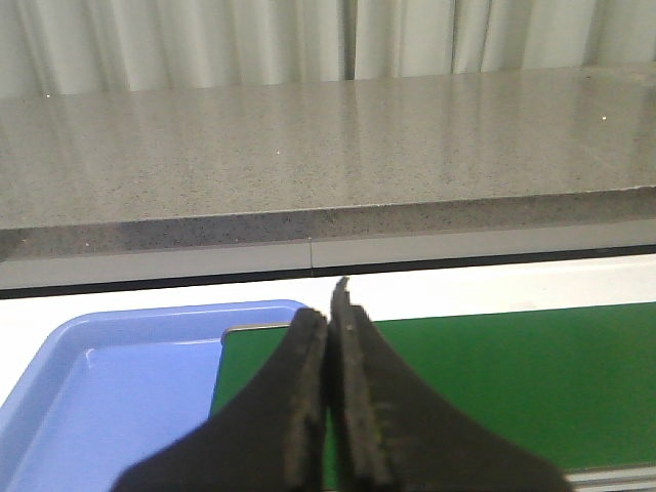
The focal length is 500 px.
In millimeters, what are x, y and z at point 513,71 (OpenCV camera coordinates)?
(407, -336, 1119)

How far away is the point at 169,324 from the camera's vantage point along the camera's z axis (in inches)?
20.33

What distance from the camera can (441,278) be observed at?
0.60m

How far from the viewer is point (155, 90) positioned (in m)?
1.15

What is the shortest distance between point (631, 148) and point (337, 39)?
640mm

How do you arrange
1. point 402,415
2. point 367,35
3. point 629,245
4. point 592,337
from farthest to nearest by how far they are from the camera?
point 367,35
point 629,245
point 592,337
point 402,415

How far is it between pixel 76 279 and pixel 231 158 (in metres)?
0.26

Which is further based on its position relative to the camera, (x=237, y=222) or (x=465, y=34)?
(x=465, y=34)

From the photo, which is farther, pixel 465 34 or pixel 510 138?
pixel 465 34

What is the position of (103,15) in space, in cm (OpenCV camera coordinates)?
(-48.0, -44.0, 107.7)

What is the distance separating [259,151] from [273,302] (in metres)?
0.29

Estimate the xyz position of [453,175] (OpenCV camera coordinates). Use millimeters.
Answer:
(156, -59, 629)

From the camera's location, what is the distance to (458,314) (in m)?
0.55

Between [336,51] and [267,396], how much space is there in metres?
1.10

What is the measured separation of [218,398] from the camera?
37.8cm

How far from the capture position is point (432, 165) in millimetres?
664

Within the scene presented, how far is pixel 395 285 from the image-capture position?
0.59 m

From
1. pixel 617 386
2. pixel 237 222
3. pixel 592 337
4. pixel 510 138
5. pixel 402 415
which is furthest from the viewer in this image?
pixel 510 138

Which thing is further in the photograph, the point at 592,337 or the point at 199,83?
the point at 199,83

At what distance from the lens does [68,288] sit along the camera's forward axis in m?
0.61

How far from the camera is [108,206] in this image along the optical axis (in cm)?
60.3

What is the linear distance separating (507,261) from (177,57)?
2.829 ft

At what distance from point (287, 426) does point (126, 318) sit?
0.49 metres
